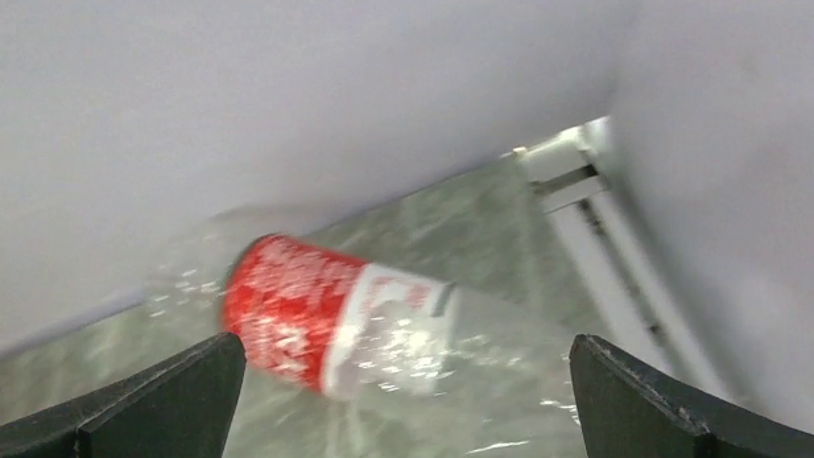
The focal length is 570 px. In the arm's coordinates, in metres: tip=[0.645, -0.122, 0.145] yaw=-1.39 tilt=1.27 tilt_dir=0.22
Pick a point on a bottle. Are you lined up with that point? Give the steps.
Bottle: pixel (412, 347)
Spot straight below the gripper: (447, 421)
Gap right in the image ≈ -0.010 m
Gap up in the image ≈ 0.022 m
Image right, in the arm's axes = (cos(yaw), sin(yaw)) = (cos(-1.39), sin(-1.39)) = (0.180, -0.984)
Image up, in the arm's axes = (-sin(yaw), cos(yaw)) = (0.984, 0.180)
Move = gap right × image right + gap up × image up = -0.010 × (0.180, -0.984) + 0.022 × (0.984, 0.180) = (0.020, 0.014) m
New position = tip + move = (0.645, -0.122) + (0.020, 0.014) = (0.665, -0.108) m
Distance to move = √(0.020² + 0.014²) = 0.024 m
Lined up (within 0.02 m)? 0.024 ≥ 0.02, so no
